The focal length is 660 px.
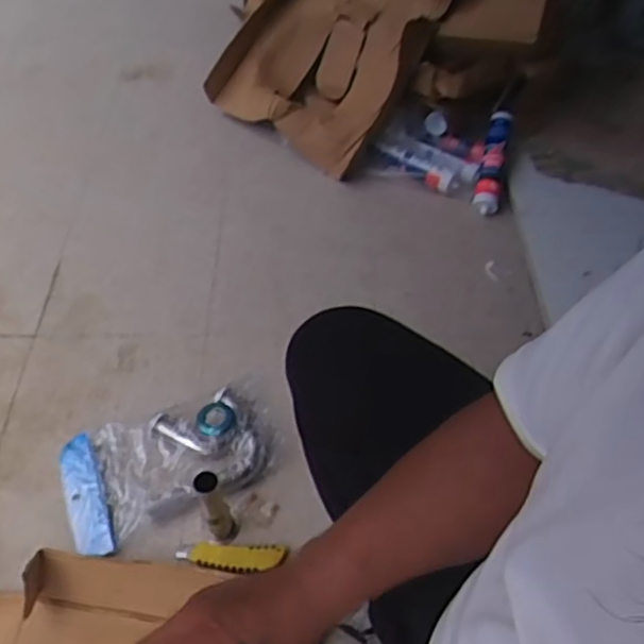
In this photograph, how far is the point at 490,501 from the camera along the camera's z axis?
475mm

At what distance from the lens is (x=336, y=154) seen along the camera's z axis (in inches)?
58.59

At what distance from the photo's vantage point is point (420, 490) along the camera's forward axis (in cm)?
47.6

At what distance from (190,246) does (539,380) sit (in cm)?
99.2

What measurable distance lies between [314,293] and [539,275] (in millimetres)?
451

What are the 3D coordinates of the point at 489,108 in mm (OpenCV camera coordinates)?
(383, -488, 1513)

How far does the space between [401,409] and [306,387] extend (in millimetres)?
101

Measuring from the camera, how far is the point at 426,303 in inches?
50.54

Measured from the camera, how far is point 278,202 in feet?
4.599

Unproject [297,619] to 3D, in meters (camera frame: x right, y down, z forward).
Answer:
(-0.017, 0.203, 0.453)

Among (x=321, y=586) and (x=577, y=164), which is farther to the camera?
(x=577, y=164)

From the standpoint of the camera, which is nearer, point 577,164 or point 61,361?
point 61,361

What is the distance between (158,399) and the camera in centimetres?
112.7

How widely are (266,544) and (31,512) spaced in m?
0.352

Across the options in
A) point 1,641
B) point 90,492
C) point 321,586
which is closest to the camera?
point 321,586

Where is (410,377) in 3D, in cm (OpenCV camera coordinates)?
(9.1, 5.7, 67.9)

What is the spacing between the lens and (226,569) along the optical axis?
2.988ft

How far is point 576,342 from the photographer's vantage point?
0.393m

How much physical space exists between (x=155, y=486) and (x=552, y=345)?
0.718m

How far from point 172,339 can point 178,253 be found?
0.662ft

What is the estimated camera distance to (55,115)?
5.217 ft

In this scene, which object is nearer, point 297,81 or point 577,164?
point 577,164

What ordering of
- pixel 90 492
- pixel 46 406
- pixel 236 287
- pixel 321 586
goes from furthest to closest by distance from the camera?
pixel 236 287 > pixel 46 406 > pixel 90 492 > pixel 321 586
